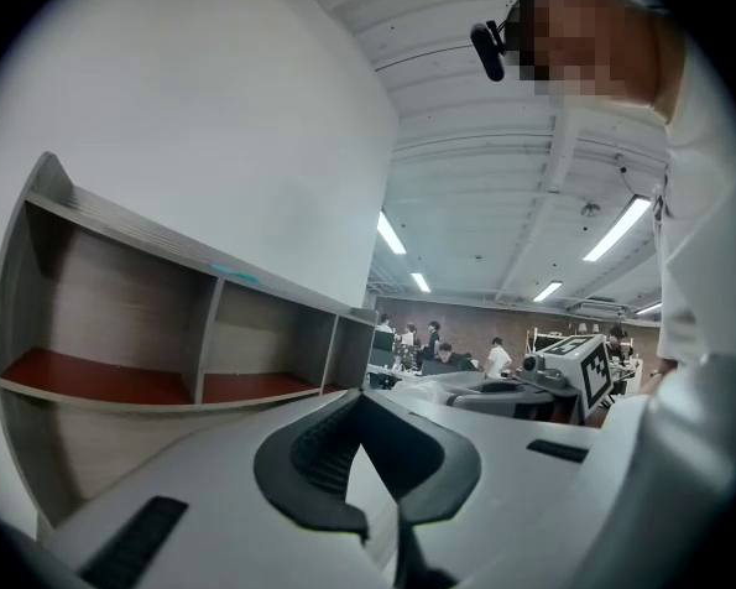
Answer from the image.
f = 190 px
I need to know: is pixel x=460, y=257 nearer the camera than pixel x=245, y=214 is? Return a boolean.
false
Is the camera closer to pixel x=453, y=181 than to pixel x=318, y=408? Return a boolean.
false
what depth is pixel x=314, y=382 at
approx. 468 millimeters
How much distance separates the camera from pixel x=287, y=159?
approx. 442 millimeters
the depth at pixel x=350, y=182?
approx. 722 millimeters
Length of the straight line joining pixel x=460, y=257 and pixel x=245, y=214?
approx. 3694 millimeters
